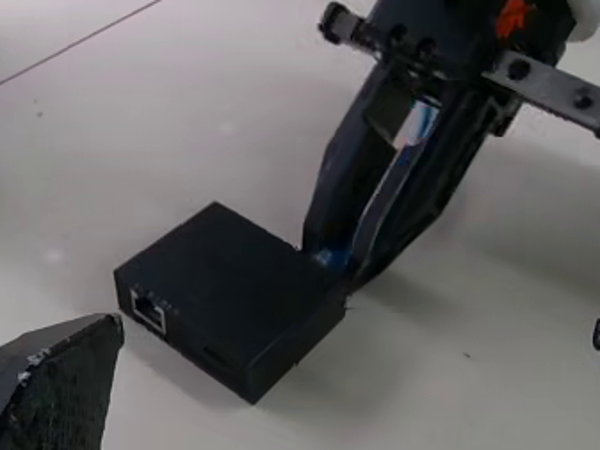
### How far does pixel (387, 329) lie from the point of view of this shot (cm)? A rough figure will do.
Roughly 21 cm

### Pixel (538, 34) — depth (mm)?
Roughly 209 mm

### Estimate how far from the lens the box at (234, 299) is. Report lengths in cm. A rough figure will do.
Roughly 20 cm

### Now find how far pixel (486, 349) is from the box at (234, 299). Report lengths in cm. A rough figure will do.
Roughly 8 cm

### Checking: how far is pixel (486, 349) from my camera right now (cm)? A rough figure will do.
Roughly 21 cm

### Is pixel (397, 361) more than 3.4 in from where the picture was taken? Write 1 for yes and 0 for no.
1

